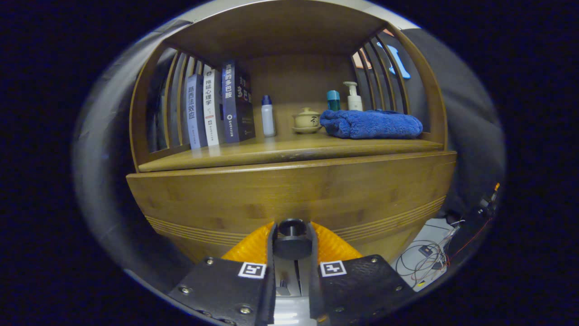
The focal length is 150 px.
| foreground pick, pixel <333, 164> vs the teal bottle located at <333, 100> | pixel <333, 164> |
| the white bottle located at <268, 117> vs the folded blue towel located at <371, 124> nearer | the folded blue towel |
| line length the folded blue towel located at <371, 124> to the white bottle located at <268, 117> | 0.274m |
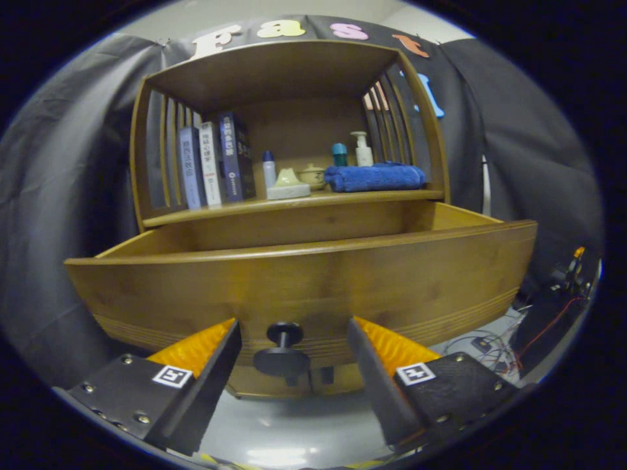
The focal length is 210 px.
| foreground pick, the countertop located at <239, 207> vs the folded blue towel located at <374, 177> | the countertop |
| pixel <396, 280> vs the blue cap located at <268, 156> nearer | pixel <396, 280> |
| line length the blue cap located at <268, 156> to the folded blue towel located at <374, 177> | 0.313m |
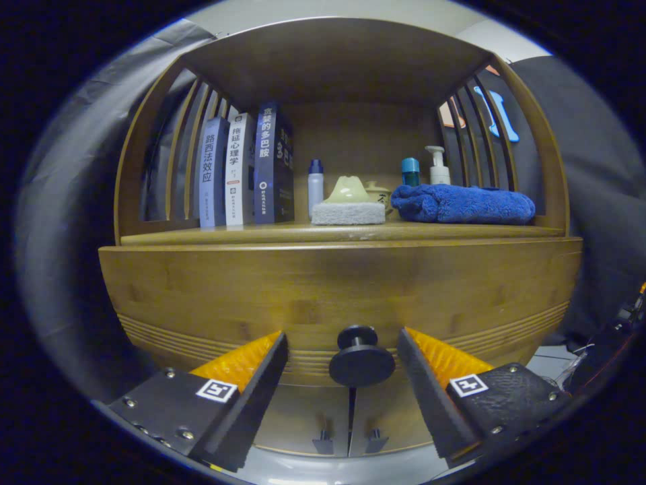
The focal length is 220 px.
| foreground pick, the countertop located at <337, 233> vs the light blue book located at <211, 172> | the countertop |
| the white book located at <237, 170> vs pixel <315, 184> nearer | the white book located at <237, 170> |
| line length the countertop located at <337, 233> to the dark blue book located at <270, 164> | 0.263m |
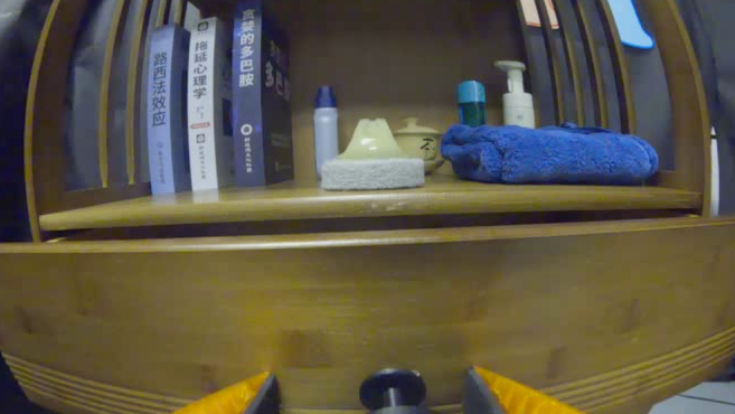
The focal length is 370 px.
| foreground pick, the folded blue towel located at <549, 153> vs the small lidded pot located at <418, 142> | the folded blue towel |
| the countertop shelf located at <363, 205> vs the teal-capped bottle located at <471, 103> nearer | the countertop shelf |
| line length the countertop shelf located at <363, 205> to the teal-capped bottle located at <471, 103> | 0.320m |
